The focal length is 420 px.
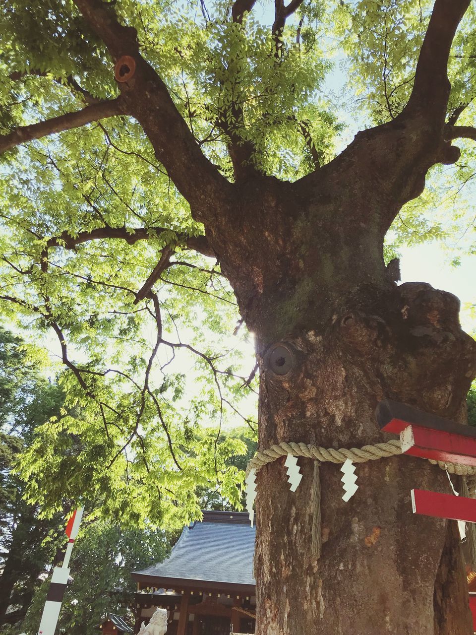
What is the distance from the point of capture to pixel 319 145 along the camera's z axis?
4.91 m

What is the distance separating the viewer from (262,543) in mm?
1793

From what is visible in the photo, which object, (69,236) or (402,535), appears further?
(69,236)

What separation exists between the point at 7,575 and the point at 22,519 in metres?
1.87

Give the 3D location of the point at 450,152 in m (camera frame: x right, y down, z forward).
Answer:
(1.61, -1.25, 3.18)

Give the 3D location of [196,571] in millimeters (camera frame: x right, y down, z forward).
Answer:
(-1043, 6391, 10578)

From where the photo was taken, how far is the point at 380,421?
1456 millimetres

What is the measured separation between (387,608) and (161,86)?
3132 millimetres

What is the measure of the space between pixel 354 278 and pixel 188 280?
178 inches

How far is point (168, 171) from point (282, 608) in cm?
254

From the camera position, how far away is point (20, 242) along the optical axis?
236 inches

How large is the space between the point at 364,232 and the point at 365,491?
1404 millimetres

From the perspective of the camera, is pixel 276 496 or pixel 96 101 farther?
pixel 96 101

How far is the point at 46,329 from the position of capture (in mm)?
5930

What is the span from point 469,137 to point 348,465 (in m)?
3.60

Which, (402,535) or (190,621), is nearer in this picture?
(402,535)

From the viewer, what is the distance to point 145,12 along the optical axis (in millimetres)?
3979

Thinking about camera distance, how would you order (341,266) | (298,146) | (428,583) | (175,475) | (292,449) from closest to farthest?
1. (428,583)
2. (292,449)
3. (341,266)
4. (298,146)
5. (175,475)

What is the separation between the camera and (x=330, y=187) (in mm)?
2619

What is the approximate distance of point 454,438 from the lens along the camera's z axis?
59.8 inches

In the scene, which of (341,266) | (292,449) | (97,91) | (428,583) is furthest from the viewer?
(97,91)

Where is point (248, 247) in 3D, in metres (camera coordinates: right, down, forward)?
(0.06, -0.42, 2.54)

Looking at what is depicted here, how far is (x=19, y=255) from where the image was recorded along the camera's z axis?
18.7 feet
